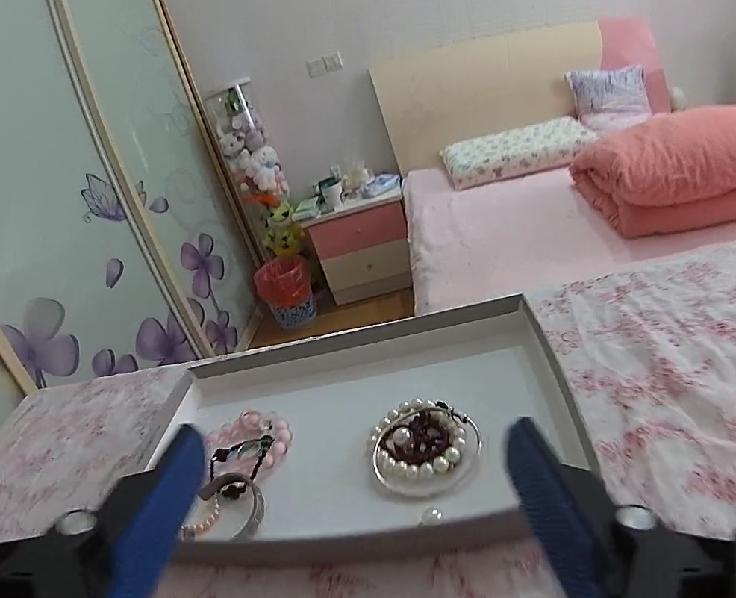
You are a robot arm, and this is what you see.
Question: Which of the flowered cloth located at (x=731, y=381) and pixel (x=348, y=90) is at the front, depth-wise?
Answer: flowered cloth located at (x=731, y=381)

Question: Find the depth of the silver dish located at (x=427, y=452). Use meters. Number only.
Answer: 0.29

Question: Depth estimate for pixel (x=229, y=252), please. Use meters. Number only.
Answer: 2.22

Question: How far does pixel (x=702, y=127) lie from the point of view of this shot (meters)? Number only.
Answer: 0.97

